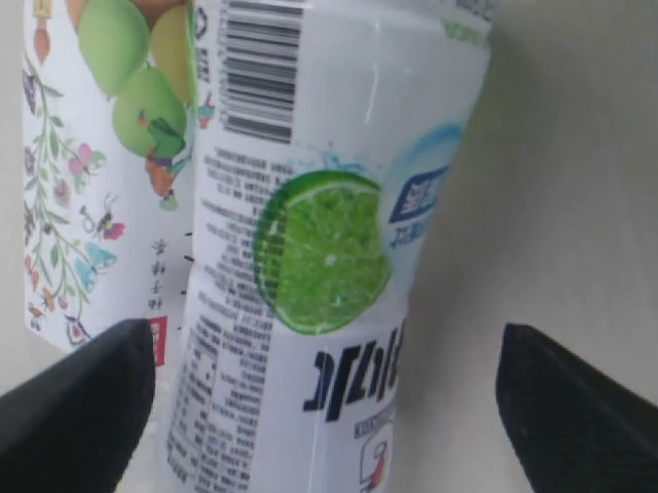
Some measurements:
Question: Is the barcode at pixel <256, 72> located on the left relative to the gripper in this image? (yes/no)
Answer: Yes.

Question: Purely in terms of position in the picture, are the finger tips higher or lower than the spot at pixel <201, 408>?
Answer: Higher.

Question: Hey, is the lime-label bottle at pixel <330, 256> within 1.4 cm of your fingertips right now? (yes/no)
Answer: No.

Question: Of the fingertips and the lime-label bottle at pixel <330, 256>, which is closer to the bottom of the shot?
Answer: The fingertips.

